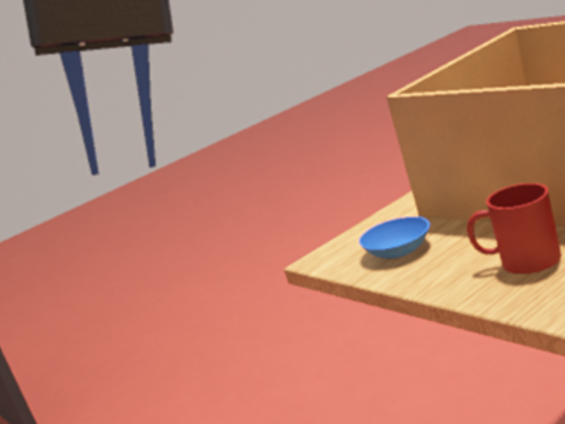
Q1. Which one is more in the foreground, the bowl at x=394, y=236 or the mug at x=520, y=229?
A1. the mug

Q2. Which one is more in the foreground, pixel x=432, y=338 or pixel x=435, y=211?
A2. pixel x=435, y=211

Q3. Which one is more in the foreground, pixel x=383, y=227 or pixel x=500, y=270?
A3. pixel x=500, y=270

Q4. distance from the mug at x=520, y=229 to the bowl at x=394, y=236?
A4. 1.0 ft

